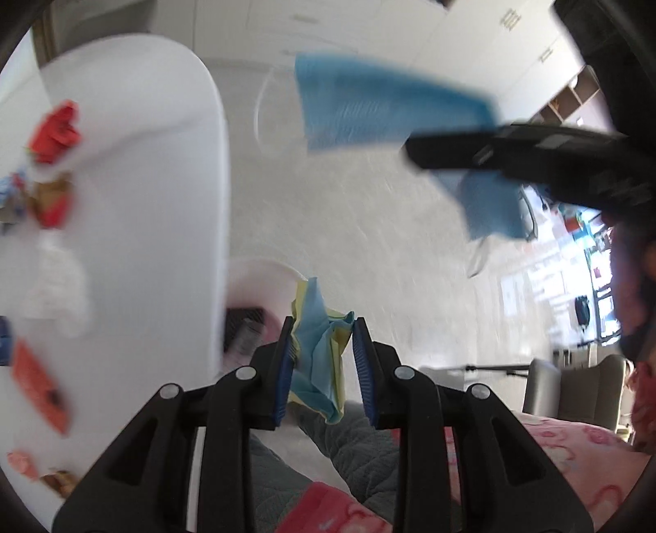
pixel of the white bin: (263, 283)
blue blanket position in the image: no blue blanket in view
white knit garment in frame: false
